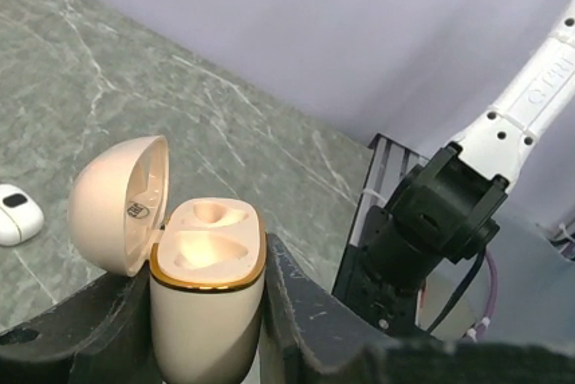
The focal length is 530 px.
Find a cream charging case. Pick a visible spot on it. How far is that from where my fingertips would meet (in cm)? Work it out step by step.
Where the fingertips would meet: at (217, 243), depth ≈ 14.9 cm
Cream charging case: at (205, 257), depth ≈ 10.8 cm
Forward = object depth - fingertip depth = 10.8 - 14.9 = -4.1 cm
Right of the fingertips ≈ -0.1 cm
Down from the fingertips ≈ -0.2 cm
Total distance = √(forward² + right² + down²) = √((-4.1)² + (-0.1)² + (-0.2)²) = 4.1 cm
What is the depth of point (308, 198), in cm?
59.6
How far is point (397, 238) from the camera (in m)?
0.491
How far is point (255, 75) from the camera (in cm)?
78.7
